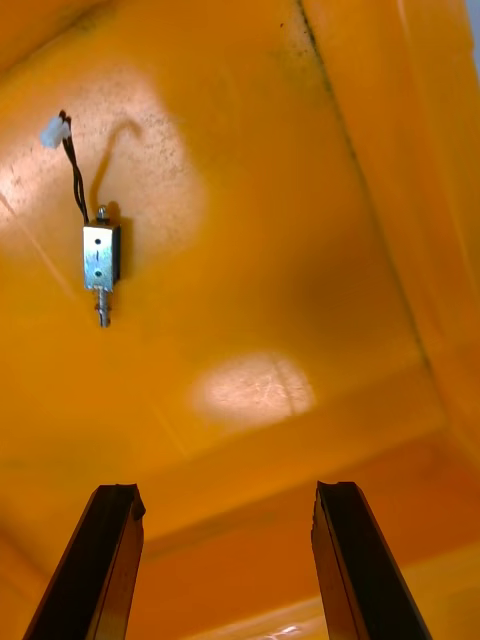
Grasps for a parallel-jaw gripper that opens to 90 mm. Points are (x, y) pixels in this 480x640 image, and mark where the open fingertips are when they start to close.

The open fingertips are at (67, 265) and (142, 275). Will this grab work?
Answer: Yes

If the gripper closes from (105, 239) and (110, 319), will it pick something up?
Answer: No

